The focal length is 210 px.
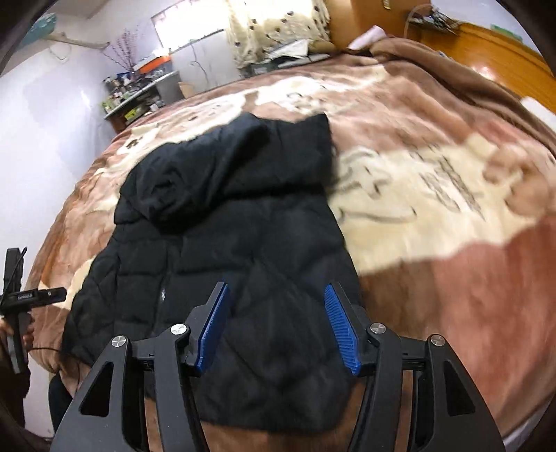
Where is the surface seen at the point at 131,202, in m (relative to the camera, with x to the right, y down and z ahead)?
(-0.313, -0.069, 0.382)

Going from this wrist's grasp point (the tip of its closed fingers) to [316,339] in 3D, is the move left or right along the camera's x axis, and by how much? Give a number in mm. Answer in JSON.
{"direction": "right", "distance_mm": 34}

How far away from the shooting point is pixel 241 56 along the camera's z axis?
1.304m

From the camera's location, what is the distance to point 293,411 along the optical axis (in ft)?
0.432

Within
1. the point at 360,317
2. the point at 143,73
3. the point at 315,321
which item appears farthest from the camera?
the point at 143,73

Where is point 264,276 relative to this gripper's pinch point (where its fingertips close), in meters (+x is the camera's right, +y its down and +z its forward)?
(-0.014, 0.009, 0.102)

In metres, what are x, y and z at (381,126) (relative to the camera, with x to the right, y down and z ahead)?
(0.229, -0.235, 0.380)

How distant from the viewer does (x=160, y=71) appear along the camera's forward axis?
1289mm

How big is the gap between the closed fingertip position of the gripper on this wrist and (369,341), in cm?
6.9

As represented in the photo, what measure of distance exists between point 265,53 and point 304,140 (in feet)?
5.602

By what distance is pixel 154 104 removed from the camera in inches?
54.39

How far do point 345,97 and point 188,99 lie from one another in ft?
3.031

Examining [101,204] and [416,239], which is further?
[101,204]

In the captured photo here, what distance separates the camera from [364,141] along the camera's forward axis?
0.368 meters

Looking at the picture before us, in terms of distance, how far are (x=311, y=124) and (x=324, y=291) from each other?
0.893 ft

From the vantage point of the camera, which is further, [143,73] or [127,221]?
[143,73]

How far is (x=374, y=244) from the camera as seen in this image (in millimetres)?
250

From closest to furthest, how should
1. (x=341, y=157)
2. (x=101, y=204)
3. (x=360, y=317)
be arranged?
(x=360, y=317) < (x=341, y=157) < (x=101, y=204)

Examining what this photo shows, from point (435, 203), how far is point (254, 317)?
296 mm

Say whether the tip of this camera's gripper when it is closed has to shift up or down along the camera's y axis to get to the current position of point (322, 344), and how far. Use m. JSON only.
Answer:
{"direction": "down", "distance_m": 0.060}

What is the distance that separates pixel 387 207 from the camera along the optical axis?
0.276 metres

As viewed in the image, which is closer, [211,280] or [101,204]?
[211,280]

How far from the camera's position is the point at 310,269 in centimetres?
21.8

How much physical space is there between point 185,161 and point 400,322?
38.2 cm

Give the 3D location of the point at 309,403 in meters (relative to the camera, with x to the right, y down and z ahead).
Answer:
(0.027, 0.139, 0.133)

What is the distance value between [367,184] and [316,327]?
0.773ft

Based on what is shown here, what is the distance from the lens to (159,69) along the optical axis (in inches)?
50.10
